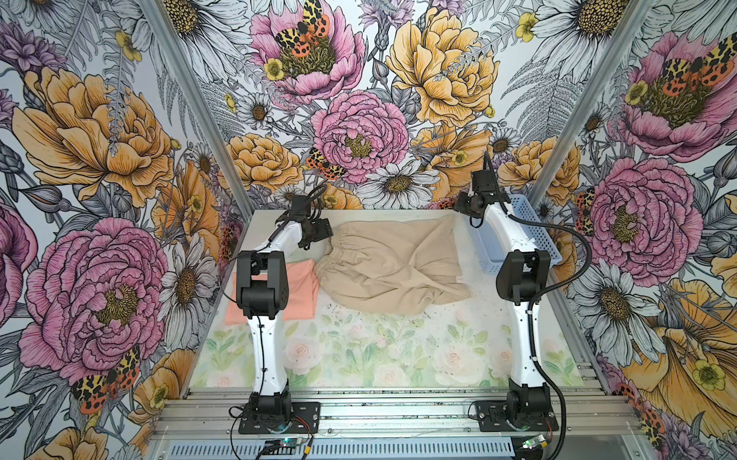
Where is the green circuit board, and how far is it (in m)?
(284, 446), 0.729 m
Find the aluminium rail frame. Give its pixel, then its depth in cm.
(189, 413), 81.1 cm
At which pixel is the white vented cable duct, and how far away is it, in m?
(342, 449), 0.718 m
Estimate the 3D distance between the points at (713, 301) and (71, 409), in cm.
126.7
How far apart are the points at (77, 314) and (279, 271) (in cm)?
37.7
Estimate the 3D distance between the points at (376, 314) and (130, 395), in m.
0.637
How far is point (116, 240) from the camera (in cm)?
63.1
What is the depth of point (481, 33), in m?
0.790
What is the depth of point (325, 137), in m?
1.017
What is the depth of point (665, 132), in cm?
68.1
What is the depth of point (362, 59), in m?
0.837
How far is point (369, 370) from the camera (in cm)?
83.0
